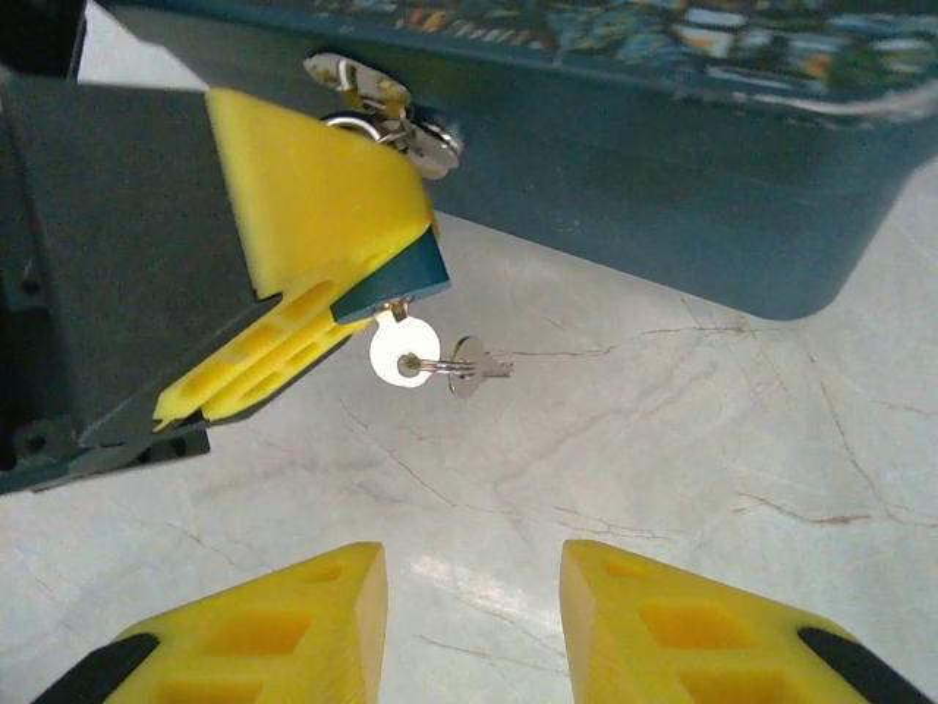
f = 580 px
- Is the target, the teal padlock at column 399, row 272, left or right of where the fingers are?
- left
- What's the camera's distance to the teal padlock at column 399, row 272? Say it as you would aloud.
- eleven centimetres
